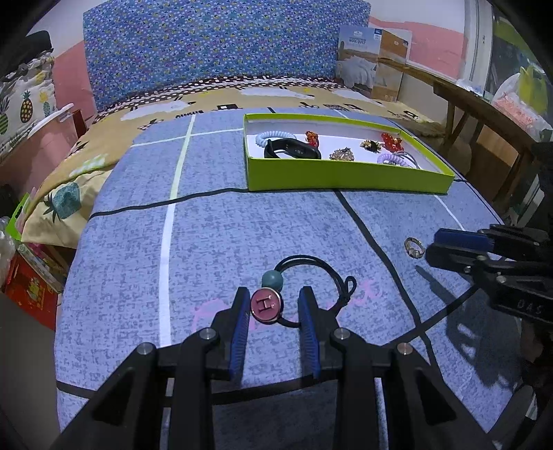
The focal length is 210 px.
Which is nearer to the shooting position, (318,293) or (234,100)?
(318,293)

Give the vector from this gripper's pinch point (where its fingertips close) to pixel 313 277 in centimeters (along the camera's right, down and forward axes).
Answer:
(2.6, -0.9, 0.6)

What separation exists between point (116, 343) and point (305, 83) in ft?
4.82

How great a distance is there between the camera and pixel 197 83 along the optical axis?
3.174 feet

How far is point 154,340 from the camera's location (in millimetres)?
99

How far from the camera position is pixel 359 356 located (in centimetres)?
6.3

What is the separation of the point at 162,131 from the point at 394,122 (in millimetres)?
543

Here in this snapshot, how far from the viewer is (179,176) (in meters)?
0.21

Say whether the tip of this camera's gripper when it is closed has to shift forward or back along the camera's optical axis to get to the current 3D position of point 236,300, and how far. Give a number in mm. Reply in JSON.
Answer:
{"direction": "back", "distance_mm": 26}

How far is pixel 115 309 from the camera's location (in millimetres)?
106

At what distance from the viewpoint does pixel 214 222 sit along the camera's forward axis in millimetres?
165

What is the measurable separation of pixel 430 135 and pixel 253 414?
1027 mm

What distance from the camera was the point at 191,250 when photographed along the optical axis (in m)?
0.14

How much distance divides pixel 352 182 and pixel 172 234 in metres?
0.17

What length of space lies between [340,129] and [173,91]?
1.10 meters

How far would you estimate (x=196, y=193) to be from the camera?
18.8 cm

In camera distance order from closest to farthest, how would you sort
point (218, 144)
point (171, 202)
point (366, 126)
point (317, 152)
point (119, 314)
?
point (119, 314)
point (171, 202)
point (317, 152)
point (218, 144)
point (366, 126)

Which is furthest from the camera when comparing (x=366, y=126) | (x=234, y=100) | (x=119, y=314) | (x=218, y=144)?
(x=234, y=100)

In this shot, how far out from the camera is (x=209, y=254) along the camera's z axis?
144mm

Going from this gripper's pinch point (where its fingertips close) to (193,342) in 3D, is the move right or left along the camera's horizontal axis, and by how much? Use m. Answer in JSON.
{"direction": "left", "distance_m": 0.030}

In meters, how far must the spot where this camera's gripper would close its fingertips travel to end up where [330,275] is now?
0.04

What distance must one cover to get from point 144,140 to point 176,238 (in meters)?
0.26

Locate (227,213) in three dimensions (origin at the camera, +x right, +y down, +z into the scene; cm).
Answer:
(-3.8, -2.0, 17.2)

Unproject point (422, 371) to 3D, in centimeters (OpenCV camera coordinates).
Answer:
(5.2, 4.7, 5.0)

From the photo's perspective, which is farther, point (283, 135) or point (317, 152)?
point (283, 135)

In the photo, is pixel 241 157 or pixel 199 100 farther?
pixel 199 100

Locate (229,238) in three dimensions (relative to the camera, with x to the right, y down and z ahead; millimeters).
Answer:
(-32, 1, 155)
